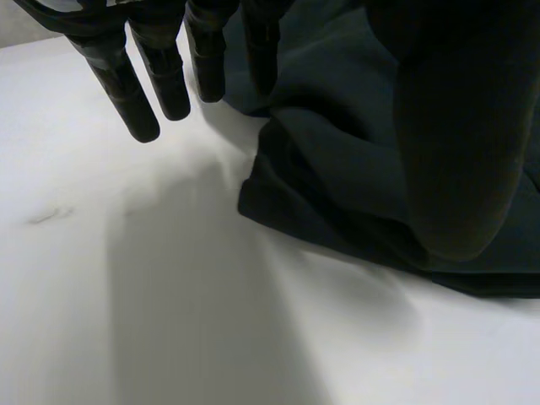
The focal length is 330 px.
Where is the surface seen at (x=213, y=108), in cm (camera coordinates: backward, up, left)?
(-27.5, 8.1, 4.7)

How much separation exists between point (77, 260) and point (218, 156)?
0.104m

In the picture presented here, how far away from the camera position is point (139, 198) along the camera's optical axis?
201 millimetres

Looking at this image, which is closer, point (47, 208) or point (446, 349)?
point (446, 349)

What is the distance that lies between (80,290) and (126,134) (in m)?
0.145

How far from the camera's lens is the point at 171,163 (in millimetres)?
225

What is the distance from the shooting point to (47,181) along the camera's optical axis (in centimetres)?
22.4

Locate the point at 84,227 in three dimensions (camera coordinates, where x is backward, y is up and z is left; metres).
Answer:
(-0.188, -0.013, 0.106)

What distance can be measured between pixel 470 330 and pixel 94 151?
260 mm

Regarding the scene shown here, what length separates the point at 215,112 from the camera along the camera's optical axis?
0.895 feet

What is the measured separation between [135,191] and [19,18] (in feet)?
1.950

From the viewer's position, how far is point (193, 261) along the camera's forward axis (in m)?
0.162

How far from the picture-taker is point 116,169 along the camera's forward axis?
228mm

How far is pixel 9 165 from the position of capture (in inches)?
9.61

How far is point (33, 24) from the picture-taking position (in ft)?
1.902

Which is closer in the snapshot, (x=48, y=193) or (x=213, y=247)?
(x=213, y=247)

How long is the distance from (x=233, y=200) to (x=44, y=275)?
104 millimetres

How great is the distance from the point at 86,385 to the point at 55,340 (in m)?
0.028

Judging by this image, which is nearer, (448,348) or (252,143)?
(448,348)

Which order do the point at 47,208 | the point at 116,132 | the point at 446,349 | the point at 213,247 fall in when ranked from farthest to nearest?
the point at 116,132, the point at 47,208, the point at 213,247, the point at 446,349

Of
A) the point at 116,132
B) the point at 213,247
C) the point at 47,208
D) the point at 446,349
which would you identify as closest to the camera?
the point at 446,349

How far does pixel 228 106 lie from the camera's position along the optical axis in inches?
10.77

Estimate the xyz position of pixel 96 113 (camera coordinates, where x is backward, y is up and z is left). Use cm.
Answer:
(-29.9, 8.4, 15.8)
